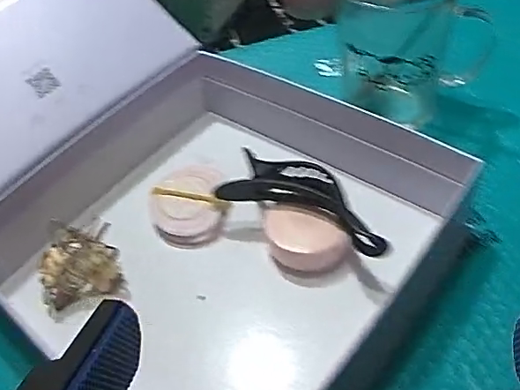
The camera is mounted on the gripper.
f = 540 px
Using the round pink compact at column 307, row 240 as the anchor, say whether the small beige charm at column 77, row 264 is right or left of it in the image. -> left
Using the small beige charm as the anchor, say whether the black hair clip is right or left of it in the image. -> right
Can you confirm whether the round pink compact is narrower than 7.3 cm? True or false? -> true
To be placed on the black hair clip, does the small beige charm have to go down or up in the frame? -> up
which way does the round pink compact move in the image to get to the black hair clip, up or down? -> up
